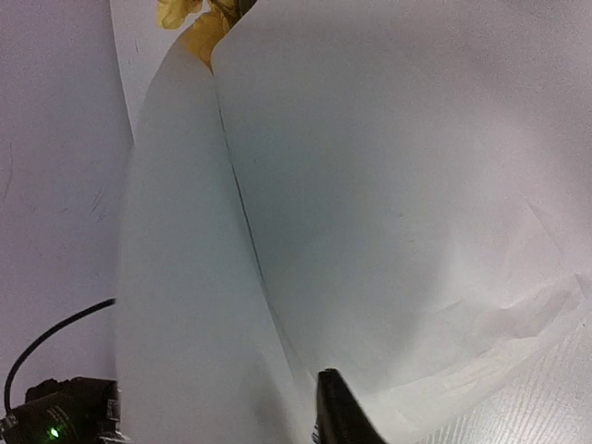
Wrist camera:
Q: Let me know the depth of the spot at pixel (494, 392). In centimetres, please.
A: 15.6 centimetres.
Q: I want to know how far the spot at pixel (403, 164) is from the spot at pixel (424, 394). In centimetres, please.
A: 17.6 centimetres.
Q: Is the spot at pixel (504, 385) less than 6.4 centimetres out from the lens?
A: No.
